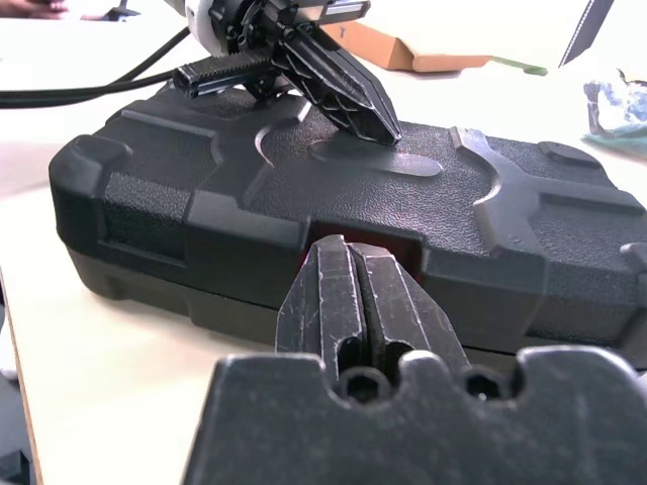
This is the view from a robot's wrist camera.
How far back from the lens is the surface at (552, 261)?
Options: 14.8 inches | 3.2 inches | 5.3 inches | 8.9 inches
5.3 inches
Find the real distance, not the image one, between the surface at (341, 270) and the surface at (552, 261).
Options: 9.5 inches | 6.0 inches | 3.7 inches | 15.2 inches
3.7 inches
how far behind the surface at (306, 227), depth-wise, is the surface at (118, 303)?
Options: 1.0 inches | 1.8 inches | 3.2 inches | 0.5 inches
1.8 inches
